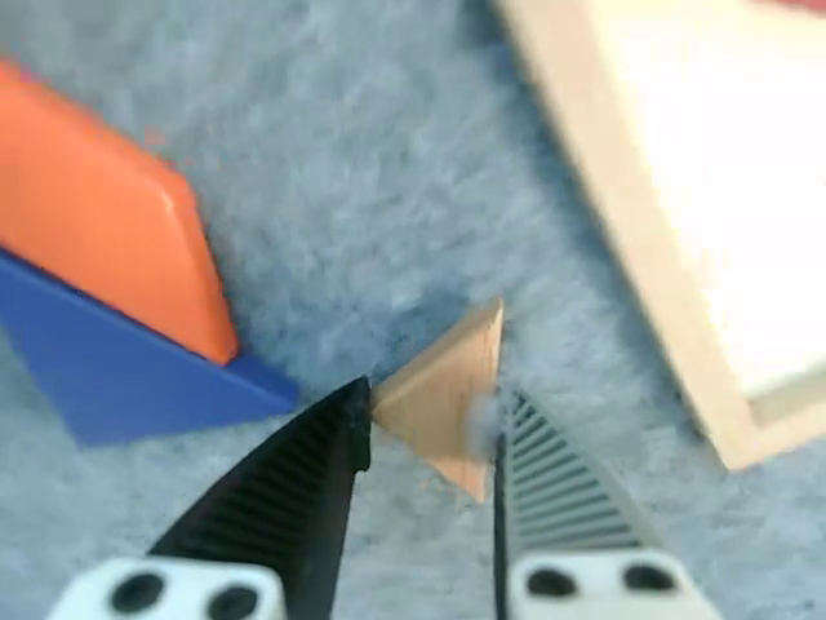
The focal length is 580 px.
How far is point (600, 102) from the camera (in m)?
0.088
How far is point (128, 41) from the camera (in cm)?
9.1
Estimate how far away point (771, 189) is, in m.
0.101
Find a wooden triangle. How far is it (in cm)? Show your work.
Location: (426, 401)
Edge pixels: (377, 388), (480, 398)
Size in pixels = √((480 - 377)² + (398 - 388)²) = 103 px
Actual size ≈ 2.2 cm
Depth = focal length · actual size / size in pixels = 580 · 2.2 / 103 = 12.4 cm
